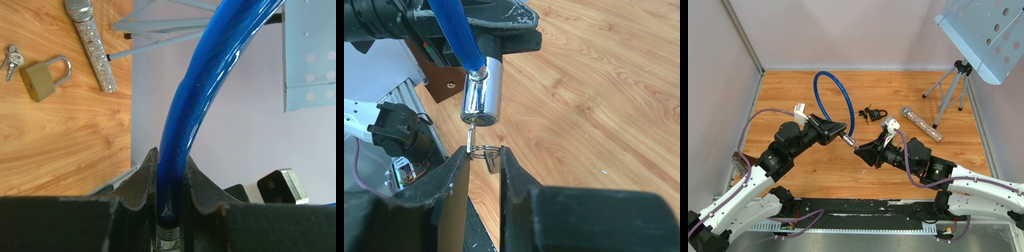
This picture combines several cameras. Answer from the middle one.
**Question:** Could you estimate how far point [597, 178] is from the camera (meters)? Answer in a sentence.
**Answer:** The camera is separated from point [597, 178] by 0.367 meters.

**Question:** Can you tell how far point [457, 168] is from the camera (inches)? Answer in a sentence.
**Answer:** The camera is separated from point [457, 168] by 4.0 inches.

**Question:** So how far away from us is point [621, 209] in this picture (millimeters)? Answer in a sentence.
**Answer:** Point [621, 209] is at a depth of 34 millimeters.

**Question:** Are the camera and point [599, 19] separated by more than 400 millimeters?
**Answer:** Yep

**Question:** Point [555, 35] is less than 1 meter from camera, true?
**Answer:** Yep

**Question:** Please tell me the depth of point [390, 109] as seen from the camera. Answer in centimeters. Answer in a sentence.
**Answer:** Seen from the camera, point [390, 109] lies at a depth of 39.4 centimeters.

